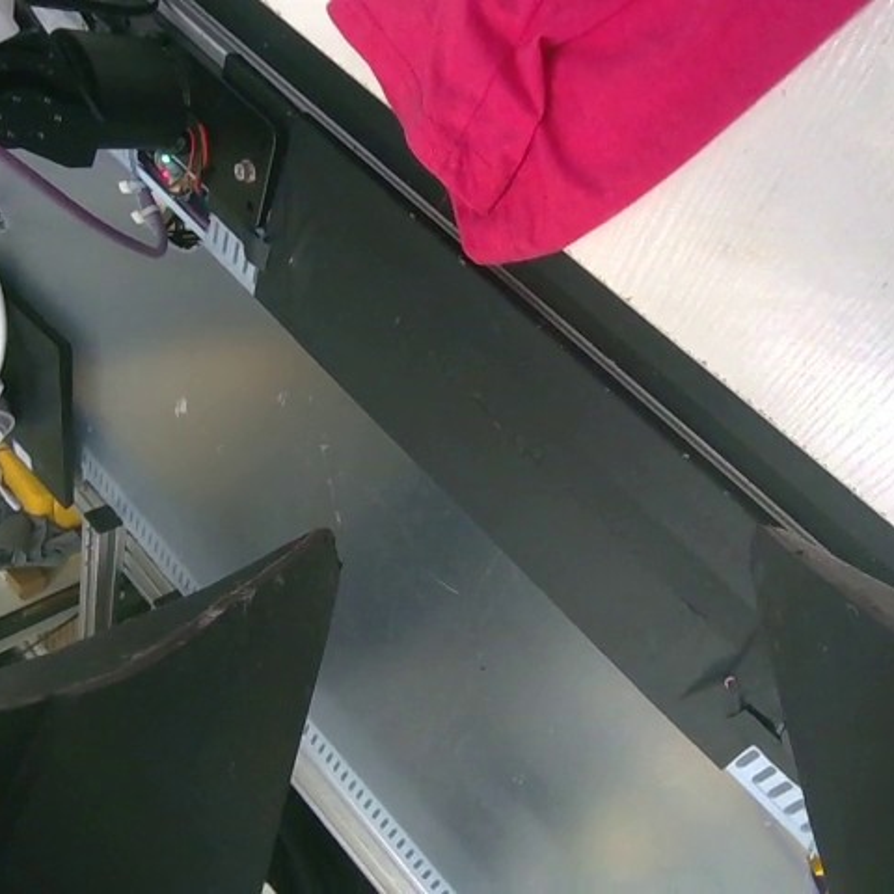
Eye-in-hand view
Measured along the approach axis, the fingertips are short of the magenta cloth at 550,110 by 227 millimetres.
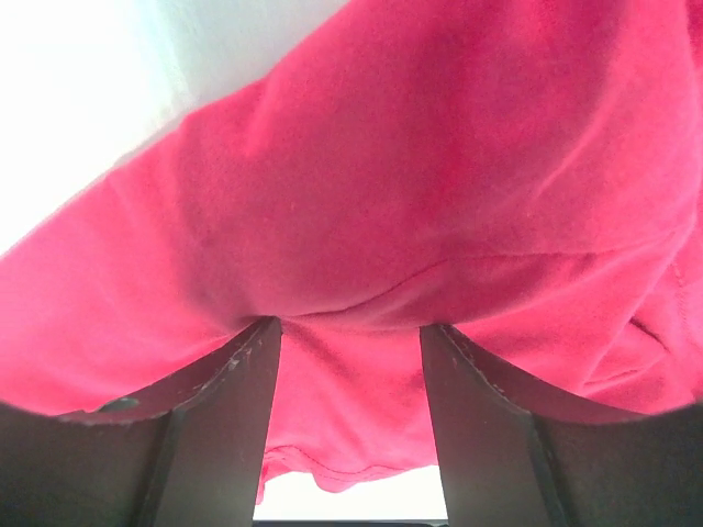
Measured along the approach axis, the fingertips are short of the cloth at 477,165 by 15 millimetres.
